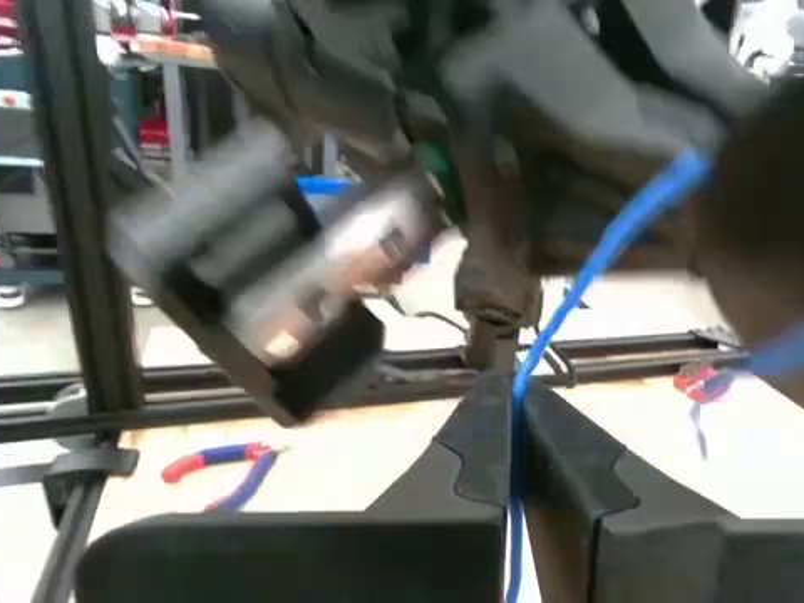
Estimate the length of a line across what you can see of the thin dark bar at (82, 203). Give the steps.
Actual span ≈ 4.1 cm
Opposite edges: (51, 209), (112, 198)
Span in pixels = sqrt((112 - 51)^2 + (209 - 198)^2) = 62 px
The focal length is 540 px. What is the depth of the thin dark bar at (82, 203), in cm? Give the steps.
Depth = focal length * actual span / span in pixels = 540 * 4.1 / 62 = 35.7 cm
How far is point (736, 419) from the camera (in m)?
0.60
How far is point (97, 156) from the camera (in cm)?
36.9
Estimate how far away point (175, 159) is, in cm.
209.1
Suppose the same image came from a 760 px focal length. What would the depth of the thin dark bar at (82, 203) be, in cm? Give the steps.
Depth = focal length * actual span / span in pixels = 760 * 4.1 / 62 = 50.3 cm
